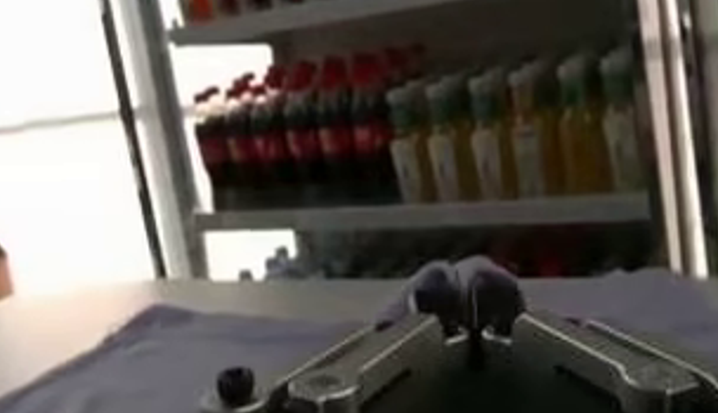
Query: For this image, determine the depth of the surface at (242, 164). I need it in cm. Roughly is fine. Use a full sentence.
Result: The distance from the camera to the surface at (242, 164) is 149 cm.
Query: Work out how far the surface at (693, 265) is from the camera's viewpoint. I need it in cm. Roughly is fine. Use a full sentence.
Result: The distance between the lens and the surface at (693, 265) is 98 cm.
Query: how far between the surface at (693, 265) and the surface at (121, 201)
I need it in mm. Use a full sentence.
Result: The distance of the surface at (693, 265) from the surface at (121, 201) is about 2089 mm.
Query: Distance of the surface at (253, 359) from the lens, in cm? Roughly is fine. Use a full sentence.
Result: From where the picture was taken, the surface at (253, 359) is about 62 cm away.
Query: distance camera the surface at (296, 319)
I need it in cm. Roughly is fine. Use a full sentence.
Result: The range from the camera to the surface at (296, 319) is 69 cm.
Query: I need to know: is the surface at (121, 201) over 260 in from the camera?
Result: Nope
